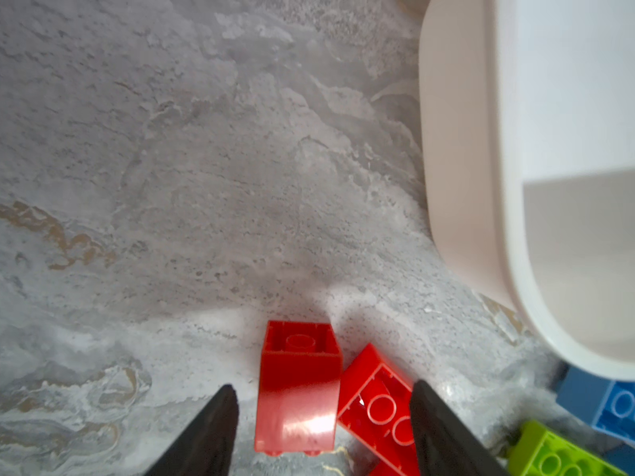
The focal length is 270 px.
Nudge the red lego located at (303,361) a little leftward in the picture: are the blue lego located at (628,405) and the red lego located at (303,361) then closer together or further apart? further apart
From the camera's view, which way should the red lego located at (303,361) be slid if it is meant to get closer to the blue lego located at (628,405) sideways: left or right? right
